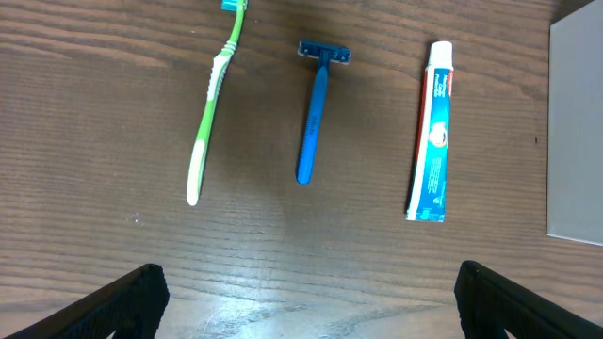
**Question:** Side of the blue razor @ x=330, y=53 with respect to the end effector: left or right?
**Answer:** right

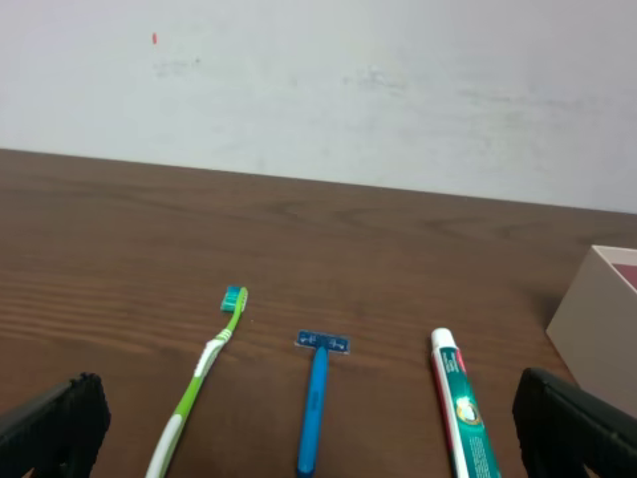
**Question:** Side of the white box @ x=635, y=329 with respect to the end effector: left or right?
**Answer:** right

